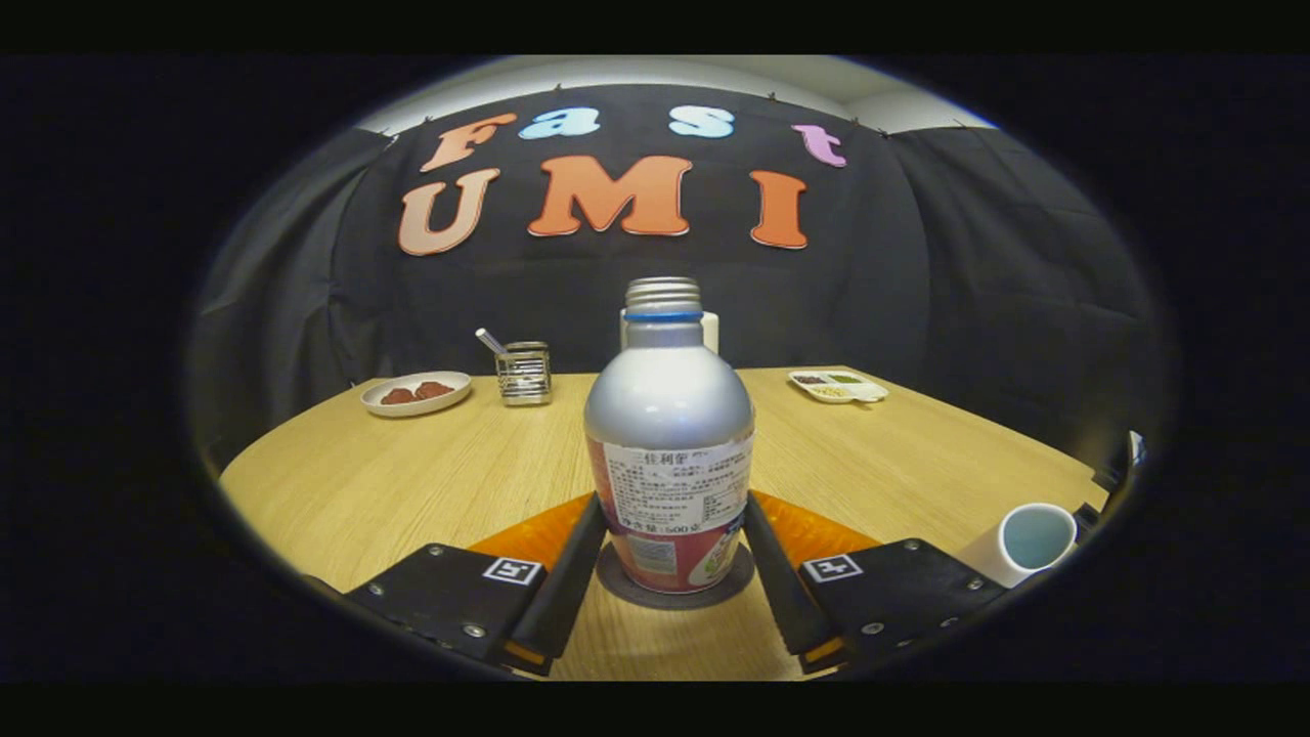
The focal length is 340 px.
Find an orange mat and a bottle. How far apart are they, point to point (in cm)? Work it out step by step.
Orange mat: pixel (819, 532), depth ≈ 9.6 cm
Bottle: pixel (671, 450), depth ≈ 9.9 cm
Offset across the image ≈ 6.3 cm
Depth offset = 9.9 - 9.6 = 0.3 cm
Distance = sqrt(offset across the image^2 + depth offset^2) = sqrt(6.3^2 + 0.3^2) = 6.3 cm
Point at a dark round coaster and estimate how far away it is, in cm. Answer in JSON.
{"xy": [624, 586], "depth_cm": 13.7}
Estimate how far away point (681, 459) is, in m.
0.10
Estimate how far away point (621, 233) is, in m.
0.61
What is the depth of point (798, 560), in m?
0.08
